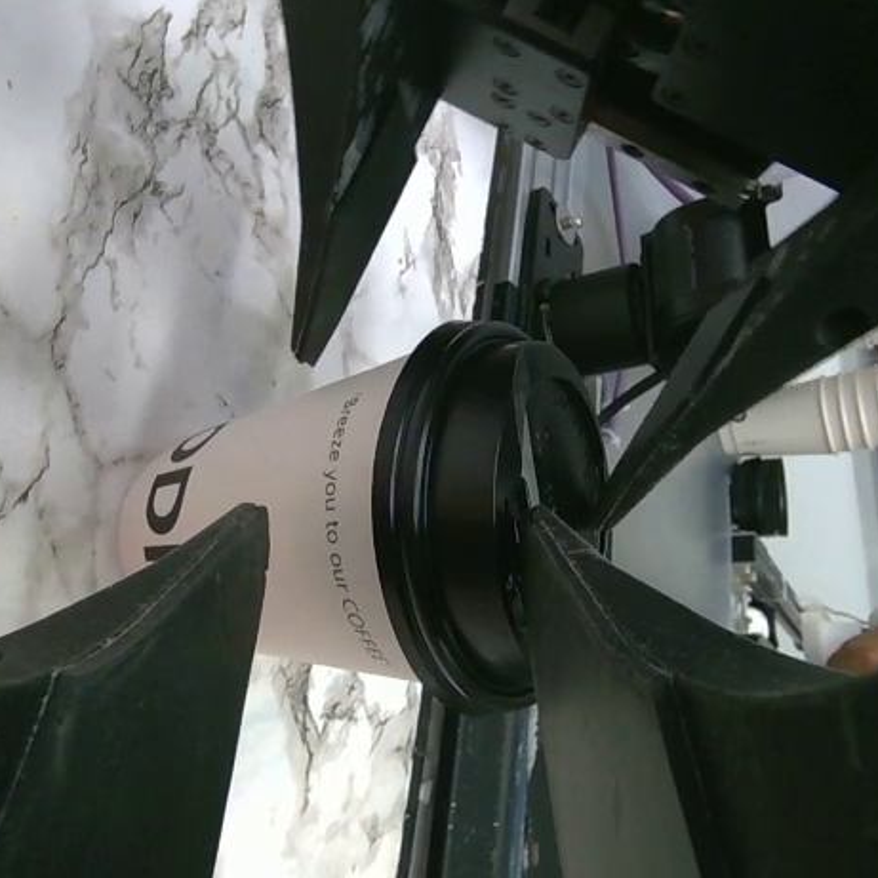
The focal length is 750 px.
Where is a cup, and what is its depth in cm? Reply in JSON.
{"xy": [385, 473], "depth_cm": 14.5}
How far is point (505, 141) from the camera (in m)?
0.482
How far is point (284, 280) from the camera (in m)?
0.287
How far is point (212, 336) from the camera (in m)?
0.253
